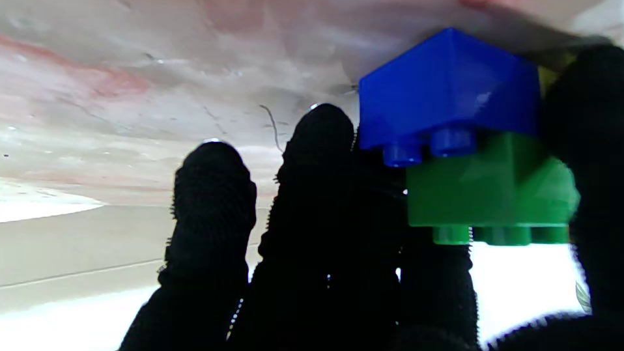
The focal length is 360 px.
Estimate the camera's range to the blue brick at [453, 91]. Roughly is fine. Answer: 7 centimeters
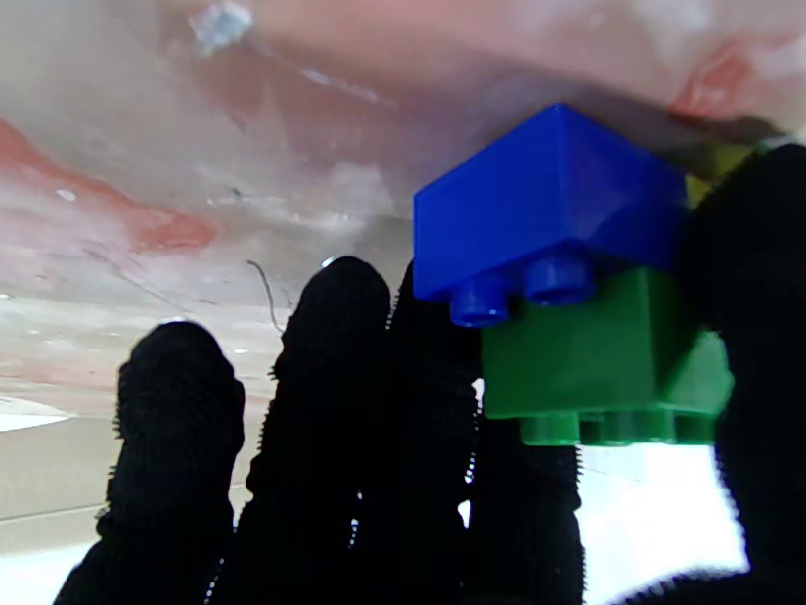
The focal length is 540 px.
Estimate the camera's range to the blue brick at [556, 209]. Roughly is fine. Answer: 7 centimeters
